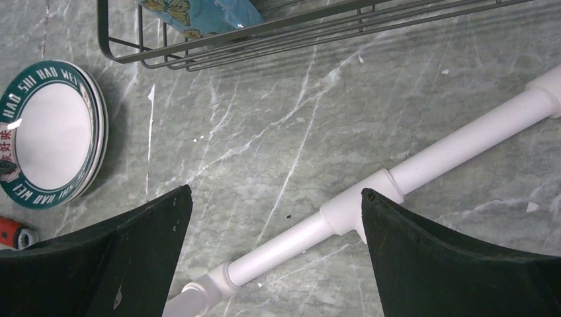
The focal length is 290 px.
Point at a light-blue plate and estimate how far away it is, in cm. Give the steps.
Position in the image: (198, 13)
Opposite edges: (162, 19), (262, 19)
Size in the image = 262 − 162 = 100 px
Physical size ≈ 9.2 cm
Depth = focal length × physical size / size in the image = 290 × 9.2 / 100 = 26.7 cm
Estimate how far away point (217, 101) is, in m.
0.34
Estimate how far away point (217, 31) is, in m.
0.28
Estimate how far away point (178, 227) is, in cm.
13.1
